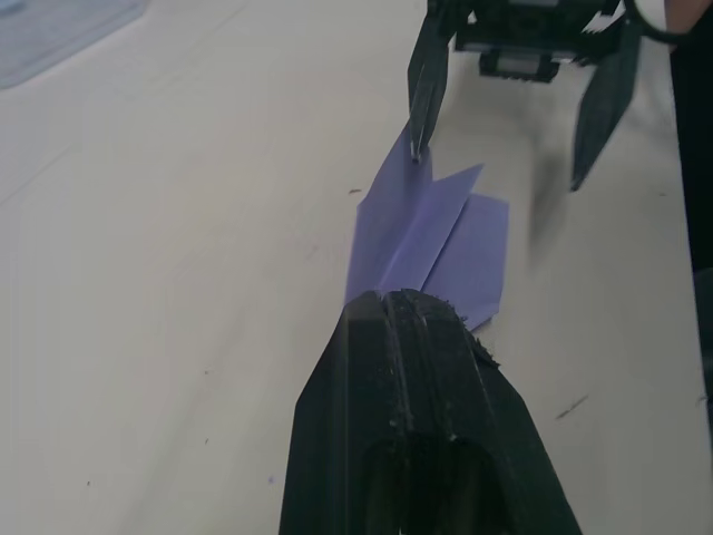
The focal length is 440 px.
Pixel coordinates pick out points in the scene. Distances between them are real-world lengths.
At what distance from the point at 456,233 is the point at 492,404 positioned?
0.498 feet

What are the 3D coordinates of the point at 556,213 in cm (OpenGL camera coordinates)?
(9.7, 2.6, -21.3)

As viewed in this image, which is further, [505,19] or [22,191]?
[22,191]

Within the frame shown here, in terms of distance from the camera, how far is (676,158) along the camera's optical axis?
227mm

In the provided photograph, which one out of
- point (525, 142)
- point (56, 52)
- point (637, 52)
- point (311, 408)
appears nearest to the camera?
point (311, 408)

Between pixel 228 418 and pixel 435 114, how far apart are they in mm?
162

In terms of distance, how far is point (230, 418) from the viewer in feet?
0.553

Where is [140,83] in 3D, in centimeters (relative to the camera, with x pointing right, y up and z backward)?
(-18.1, 15.4, -36.4)

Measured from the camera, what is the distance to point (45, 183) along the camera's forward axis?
27.9 centimetres

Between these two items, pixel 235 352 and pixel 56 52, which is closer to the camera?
pixel 235 352

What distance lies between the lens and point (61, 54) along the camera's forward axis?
403 mm

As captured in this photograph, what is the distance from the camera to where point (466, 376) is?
0.063m

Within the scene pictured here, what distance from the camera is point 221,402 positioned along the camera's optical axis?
0.569 ft

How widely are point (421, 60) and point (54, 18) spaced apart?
38.9cm

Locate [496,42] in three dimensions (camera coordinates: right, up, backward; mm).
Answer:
(63, 101, -196)

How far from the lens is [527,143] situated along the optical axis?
246mm

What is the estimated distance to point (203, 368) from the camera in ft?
0.606

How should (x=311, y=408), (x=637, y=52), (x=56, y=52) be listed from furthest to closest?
(x=56, y=52)
(x=637, y=52)
(x=311, y=408)

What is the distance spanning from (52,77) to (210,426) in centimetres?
39.5

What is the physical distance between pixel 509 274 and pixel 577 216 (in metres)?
0.051

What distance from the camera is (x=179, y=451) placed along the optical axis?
0.163 metres

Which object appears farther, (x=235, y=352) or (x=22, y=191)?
(x=22, y=191)

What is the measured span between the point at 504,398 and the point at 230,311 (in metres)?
0.159
